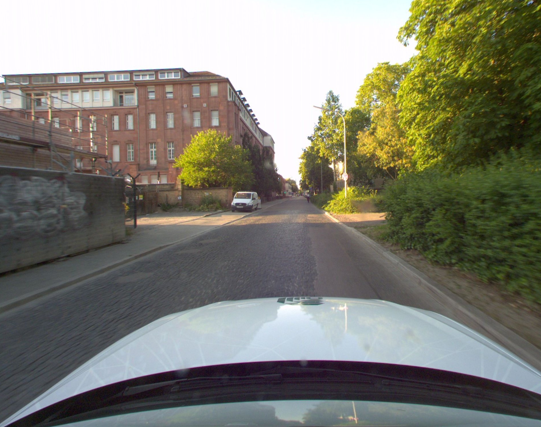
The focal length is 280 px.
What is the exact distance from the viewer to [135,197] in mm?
13977

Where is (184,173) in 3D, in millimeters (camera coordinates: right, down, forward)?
(-8055, -3808, 27314)

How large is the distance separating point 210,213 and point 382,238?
18.5 m

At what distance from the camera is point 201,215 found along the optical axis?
22.8m

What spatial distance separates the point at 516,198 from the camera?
3535 mm

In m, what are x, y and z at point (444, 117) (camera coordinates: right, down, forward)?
(6.77, -3.67, 9.94)

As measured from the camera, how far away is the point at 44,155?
1285 centimetres

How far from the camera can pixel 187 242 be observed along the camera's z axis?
9.86 metres

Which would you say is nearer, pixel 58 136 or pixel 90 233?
pixel 90 233

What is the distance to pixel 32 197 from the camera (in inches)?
260

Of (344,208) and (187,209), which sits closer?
(344,208)

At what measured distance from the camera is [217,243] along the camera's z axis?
30.1ft

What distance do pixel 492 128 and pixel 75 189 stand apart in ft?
39.7

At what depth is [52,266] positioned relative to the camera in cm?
684

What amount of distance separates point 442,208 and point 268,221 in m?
10.7

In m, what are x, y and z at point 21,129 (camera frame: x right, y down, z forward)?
(-9.86, -3.34, 11.90)

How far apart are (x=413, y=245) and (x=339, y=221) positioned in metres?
7.71

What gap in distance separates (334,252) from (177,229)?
8.60 m

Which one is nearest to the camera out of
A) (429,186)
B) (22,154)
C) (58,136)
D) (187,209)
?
(429,186)

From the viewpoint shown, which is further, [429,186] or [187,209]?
[187,209]

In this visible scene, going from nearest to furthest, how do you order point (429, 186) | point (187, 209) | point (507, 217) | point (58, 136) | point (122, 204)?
1. point (507, 217)
2. point (429, 186)
3. point (122, 204)
4. point (58, 136)
5. point (187, 209)

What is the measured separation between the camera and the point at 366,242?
26.4ft

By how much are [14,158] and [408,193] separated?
46.9 feet
